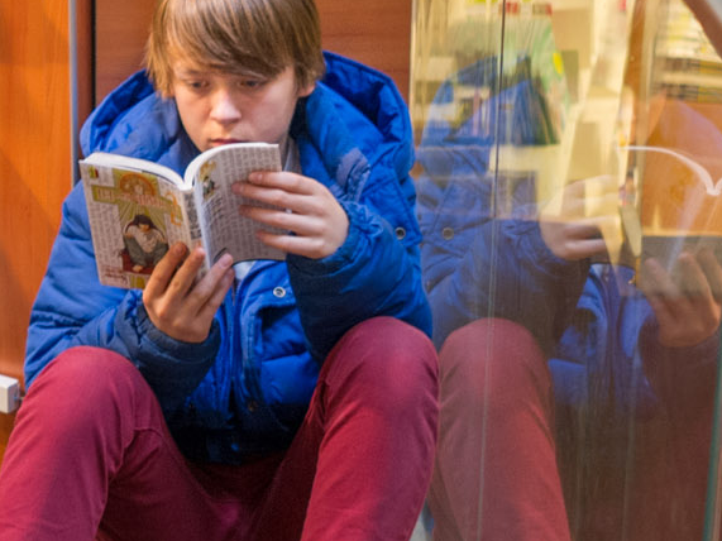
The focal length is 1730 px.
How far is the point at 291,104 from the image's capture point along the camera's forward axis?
225 cm

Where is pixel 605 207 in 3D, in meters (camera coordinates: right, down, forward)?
(0.17, -0.04, 1.30)

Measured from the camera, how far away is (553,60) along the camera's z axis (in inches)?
61.1

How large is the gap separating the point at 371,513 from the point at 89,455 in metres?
0.34

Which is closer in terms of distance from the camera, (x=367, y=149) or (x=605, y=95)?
(x=605, y=95)

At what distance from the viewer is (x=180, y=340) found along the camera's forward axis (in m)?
2.13

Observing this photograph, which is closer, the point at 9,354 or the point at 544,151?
the point at 544,151

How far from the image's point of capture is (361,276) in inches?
83.2

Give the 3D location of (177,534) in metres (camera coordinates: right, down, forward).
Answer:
(-0.25, 0.36, 2.32)

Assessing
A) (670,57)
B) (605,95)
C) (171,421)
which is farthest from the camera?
(171,421)

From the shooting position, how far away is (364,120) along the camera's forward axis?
2398 mm

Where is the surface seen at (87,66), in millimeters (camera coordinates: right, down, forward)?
(-426, -320, 2696)

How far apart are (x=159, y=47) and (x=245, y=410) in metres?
0.50

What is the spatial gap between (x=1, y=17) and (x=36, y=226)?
34cm

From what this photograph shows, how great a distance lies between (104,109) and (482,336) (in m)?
0.80

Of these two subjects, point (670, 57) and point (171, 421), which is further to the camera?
point (171, 421)

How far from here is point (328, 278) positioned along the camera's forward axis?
2.10 meters

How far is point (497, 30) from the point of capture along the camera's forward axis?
1.78m

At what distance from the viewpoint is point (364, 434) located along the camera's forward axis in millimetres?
2062

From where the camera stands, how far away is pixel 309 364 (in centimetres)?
233

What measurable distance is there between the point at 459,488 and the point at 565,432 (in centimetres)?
57

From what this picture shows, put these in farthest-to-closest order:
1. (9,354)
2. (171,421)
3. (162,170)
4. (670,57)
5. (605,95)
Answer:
(9,354) > (171,421) > (162,170) > (605,95) > (670,57)

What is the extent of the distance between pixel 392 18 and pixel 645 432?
1.64 meters
